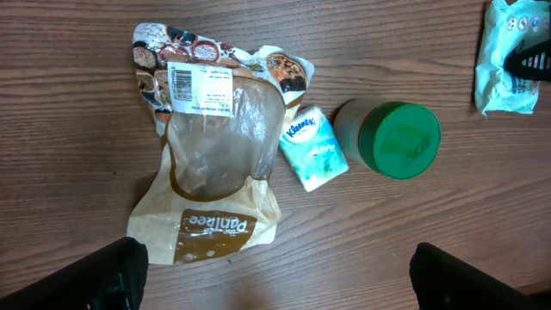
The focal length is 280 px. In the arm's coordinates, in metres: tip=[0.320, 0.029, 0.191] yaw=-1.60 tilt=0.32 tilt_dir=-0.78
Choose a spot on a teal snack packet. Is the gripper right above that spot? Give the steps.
Teal snack packet: at (515, 21)
Where the gripper would land: (235, 154)
Offset right in the image ≈ 0.310 m
Offset up in the image ≈ 0.134 m
Image right, in the arm's axes = (cos(yaw), sin(yaw)) = (cos(-1.60), sin(-1.60)) = (-0.029, -1.000)
Image up, in the arm's axes = (-sin(yaw), cos(yaw)) = (1.000, -0.029)
Move = offset right · image right + offset up · image up = 0.310 · (-0.029, -1.000) + 0.134 · (1.000, -0.029) = (0.125, -0.314) m
New position = tip + move = (0.320, 0.029) + (0.125, -0.314) = (0.445, -0.285) m
Distance to move = √(0.125² + (-0.314)²) = 0.338 m
Lined up (within 0.02 m)? 0.338 ≥ 0.02, so no
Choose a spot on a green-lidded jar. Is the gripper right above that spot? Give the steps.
Green-lidded jar: at (387, 133)
Where the gripper would land: (235, 154)
Offset right in the image ≈ 0.121 m
Offset up in the image ≈ 0.023 m
Image right, in the arm's axes = (cos(yaw), sin(yaw)) = (cos(-1.60), sin(-1.60)) = (-0.029, -1.000)
Image up, in the arm's axes = (-sin(yaw), cos(yaw)) = (1.000, -0.029)
Move = offset right · image right + offset up · image up = 0.121 · (-0.029, -1.000) + 0.023 · (1.000, -0.029) = (0.019, -0.122) m
New position = tip + move = (0.320, 0.029) + (0.019, -0.122) = (0.339, -0.093) m
Distance to move = √(0.019² + (-0.122)²) = 0.123 m
Lined up (within 0.02 m)? 0.123 ≥ 0.02, so no
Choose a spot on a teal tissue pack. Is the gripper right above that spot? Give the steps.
Teal tissue pack: at (308, 145)
Where the gripper would land: (235, 154)
Offset right in the image ≈ 0.072 m
Offset up in the image ≈ 0.004 m
Image right, in the arm's axes = (cos(yaw), sin(yaw)) = (cos(-1.60), sin(-1.60)) = (-0.029, -1.000)
Image up, in the arm's axes = (-sin(yaw), cos(yaw)) = (1.000, -0.029)
Move = offset right · image right + offset up · image up = 0.072 · (-0.029, -1.000) + 0.004 · (1.000, -0.029) = (0.002, -0.072) m
New position = tip + move = (0.320, 0.029) + (0.002, -0.072) = (0.322, -0.043) m
Distance to move = √(0.002² + (-0.072)²) = 0.072 m
Lined up (within 0.02 m)? 0.072 ≥ 0.02, so no
